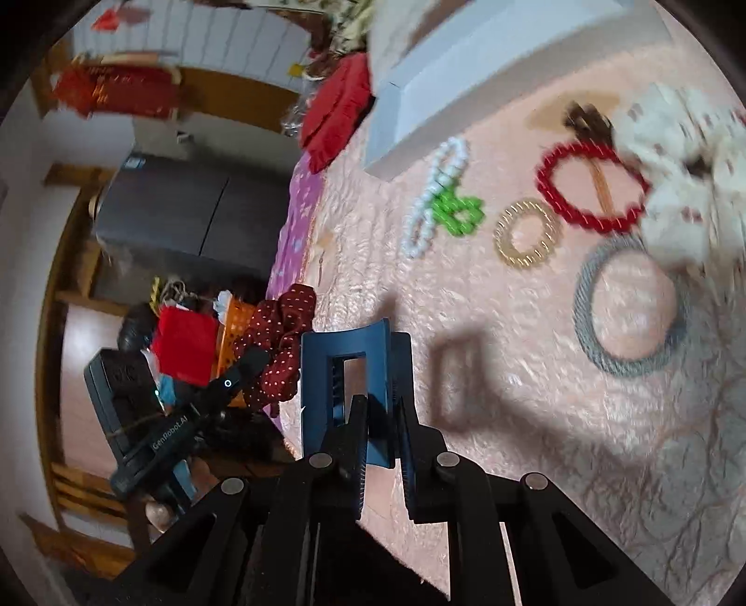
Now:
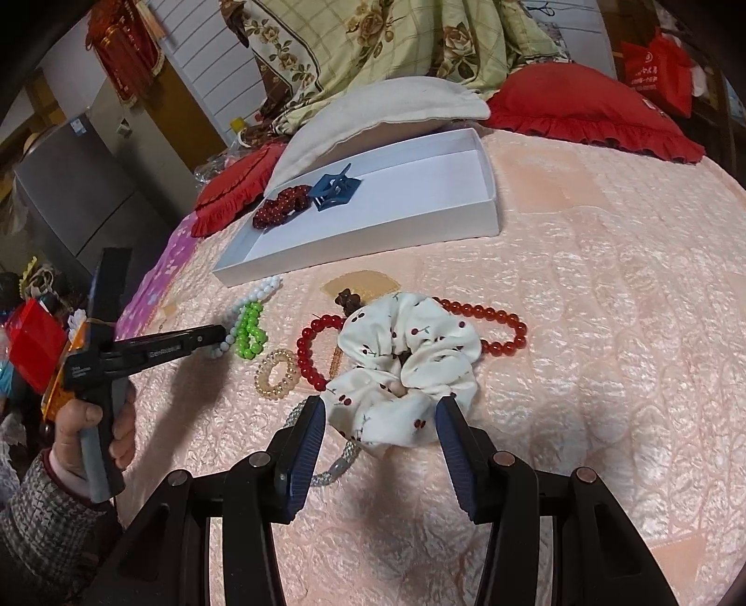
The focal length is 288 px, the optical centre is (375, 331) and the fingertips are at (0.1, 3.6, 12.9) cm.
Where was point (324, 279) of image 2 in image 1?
[520, 117]
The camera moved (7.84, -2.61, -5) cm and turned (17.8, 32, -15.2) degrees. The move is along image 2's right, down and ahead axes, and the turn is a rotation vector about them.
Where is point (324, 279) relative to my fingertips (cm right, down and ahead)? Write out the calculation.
In image 1: (520, 117)
Lens distortion: too large to triangulate
Depth ≈ 26.2 cm
Right of the camera = (x - centre x) * depth / focal length = (324 - 375) * 26.2 / 288 = -4.6 cm
Down from the camera = (y - centre y) * depth / focal length = (279 - 331) * 26.2 / 288 = -4.7 cm
From the fingertips = (right, down, depth) - fingertips = (-4.6, -4.7, 26.2) - (0.1, 3.6, 12.9) = (-4.7, -8.3, 13.3) cm
If I closed now, would that point be between the fingertips? no
